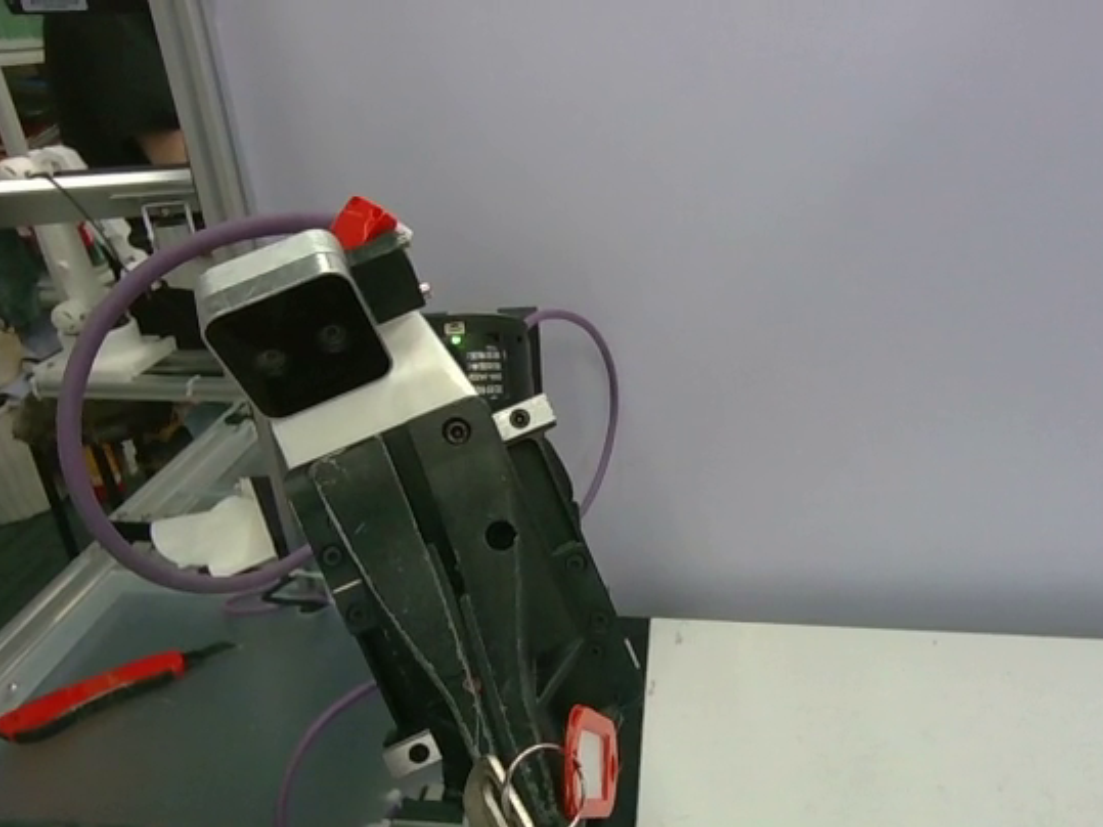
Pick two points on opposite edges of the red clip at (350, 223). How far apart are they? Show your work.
Real span ≈ 1.5 cm
Endpoints: (333, 232), (383, 209)
Span in pixels = √((383 - 333)² + (232 - 209)²) = 55 px
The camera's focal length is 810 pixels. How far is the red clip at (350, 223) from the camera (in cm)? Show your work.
Depth = focal length × real span / span in pixels = 810 × 1.5 / 55 = 22.1 cm
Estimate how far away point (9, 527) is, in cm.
221.9
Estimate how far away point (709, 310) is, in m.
0.644
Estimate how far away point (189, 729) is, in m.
0.667
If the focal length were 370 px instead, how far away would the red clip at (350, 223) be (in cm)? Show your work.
Depth = focal length × real span / span in pixels = 370 × 1.5 / 55 = 10.1 cm
